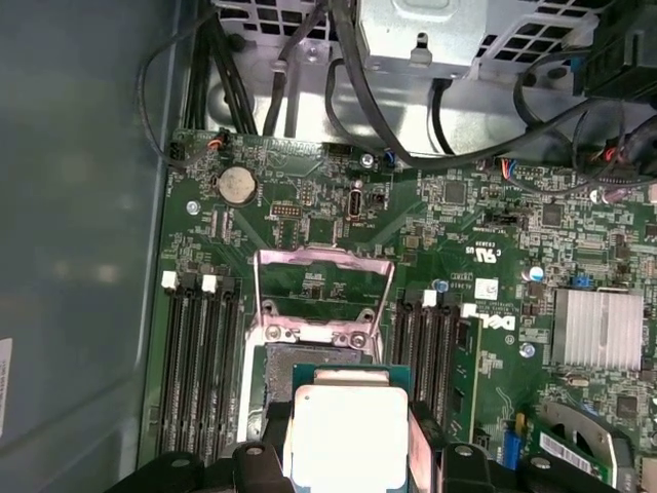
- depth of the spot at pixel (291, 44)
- The spot at pixel (291, 44) sits about 23.6 cm away.
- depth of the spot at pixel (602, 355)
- The spot at pixel (602, 355) sits about 21.9 cm away.
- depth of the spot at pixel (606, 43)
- The spot at pixel (606, 43) sits about 17.8 cm away.
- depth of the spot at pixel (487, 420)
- The spot at pixel (487, 420) sits about 22.8 cm away.
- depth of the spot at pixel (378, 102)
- The spot at pixel (378, 102) sits about 24.8 cm away.
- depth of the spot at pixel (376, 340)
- The spot at pixel (376, 340) sits about 22.2 cm away.
